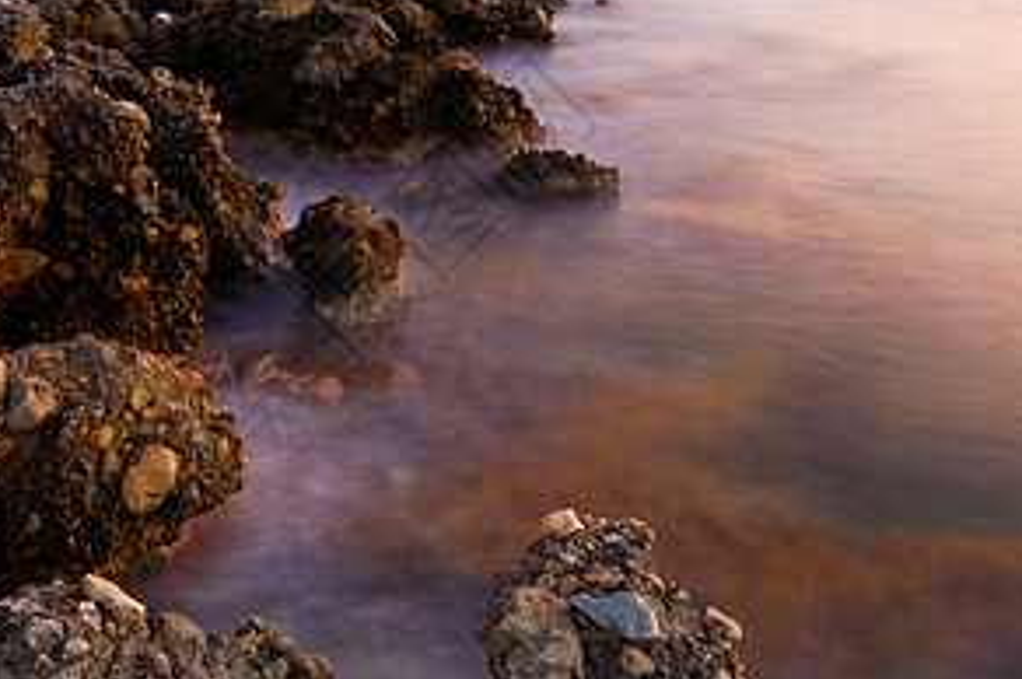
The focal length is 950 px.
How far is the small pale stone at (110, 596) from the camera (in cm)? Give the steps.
Edge pixels: (82, 578), (144, 621)
Real size: about 17.1 cm
Size in the image = sqrt((144 - 82)^2 + (621 - 578)^2) = 75 px
Depth = focal length * real size / size in the image = 950 * 17.1 / 75 = 216.6 cm
